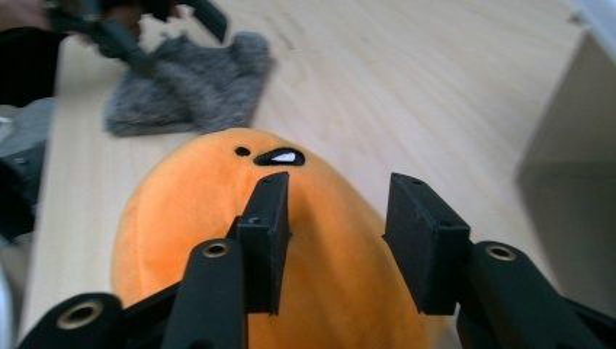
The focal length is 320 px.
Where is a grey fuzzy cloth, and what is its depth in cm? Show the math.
Position in the image: (198, 96)
Endpoints: (116, 88), (263, 80)
Span in pixels = √((263 − 116)² + (88 − 80)²) = 147 px
Real span ≈ 13.2 cm
Distance from the camera = focal length × real span / span in pixels = 320 × 13.2 / 147 = 28.7 cm
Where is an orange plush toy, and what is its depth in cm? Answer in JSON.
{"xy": [347, 307], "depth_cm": 8.8}
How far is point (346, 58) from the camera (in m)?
0.343
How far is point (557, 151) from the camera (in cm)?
20.1
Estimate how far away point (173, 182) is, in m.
0.108
